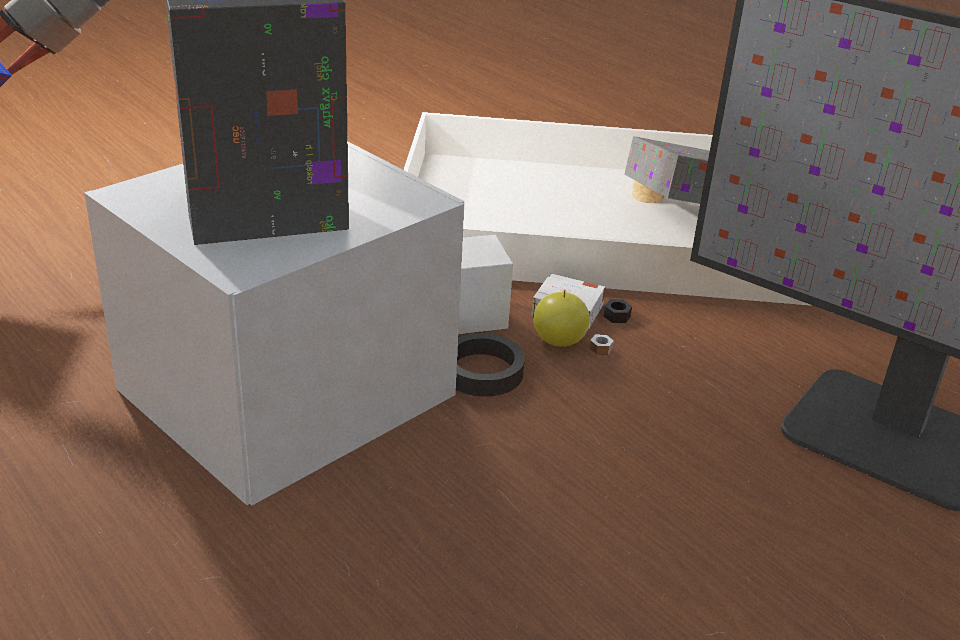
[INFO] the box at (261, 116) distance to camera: 0.998 meters.
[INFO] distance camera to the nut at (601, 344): 1.370 meters.
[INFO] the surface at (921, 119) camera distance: 1.084 meters.
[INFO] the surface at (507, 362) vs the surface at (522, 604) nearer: The surface at (522, 604).
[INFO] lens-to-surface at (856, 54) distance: 1.096 meters.
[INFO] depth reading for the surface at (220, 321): 1.005 meters.
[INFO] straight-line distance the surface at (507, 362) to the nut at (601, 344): 0.123 meters.
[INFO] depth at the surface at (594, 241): 1.476 meters.
